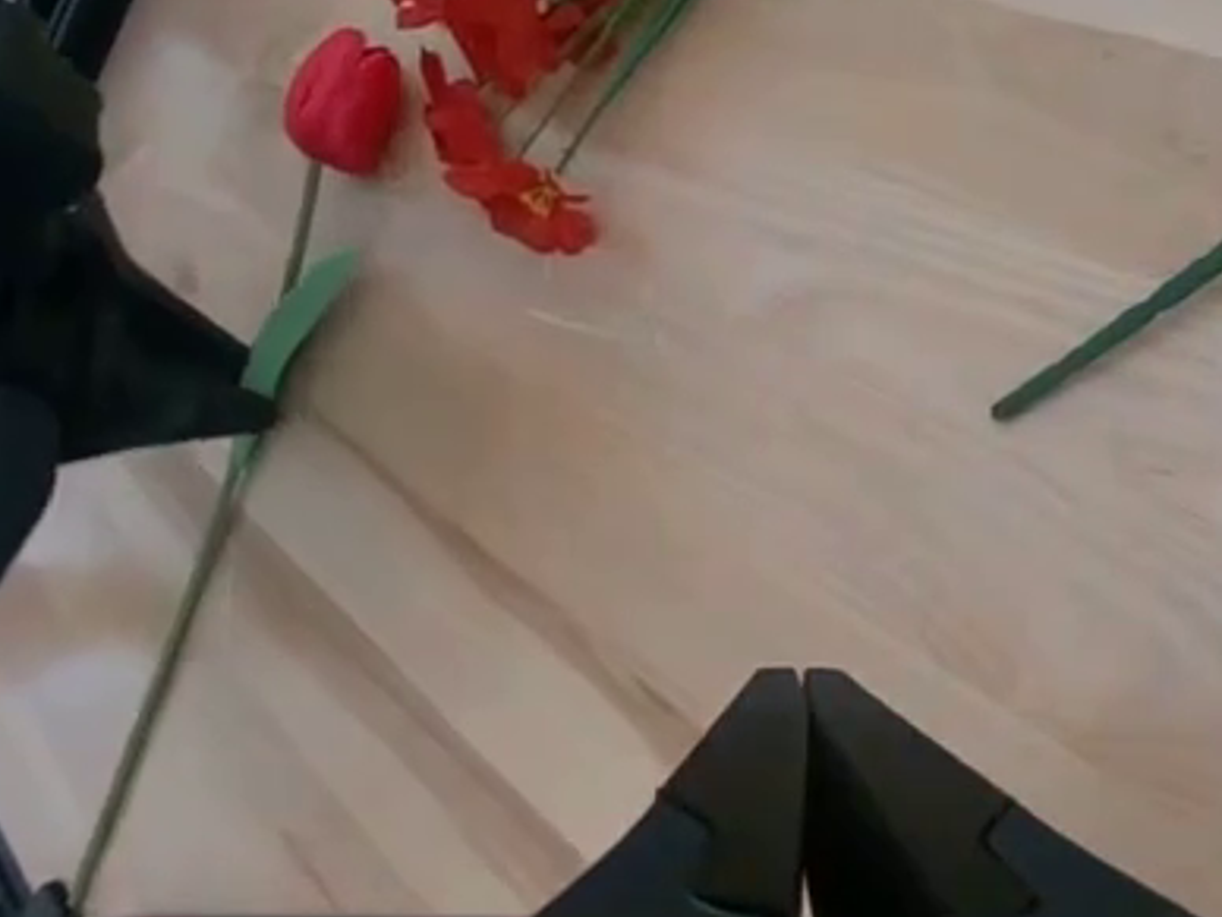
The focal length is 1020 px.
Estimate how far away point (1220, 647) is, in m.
0.194
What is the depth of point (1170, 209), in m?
0.212
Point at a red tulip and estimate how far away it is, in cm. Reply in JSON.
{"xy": [338, 99], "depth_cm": 33.6}
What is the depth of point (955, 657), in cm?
22.1
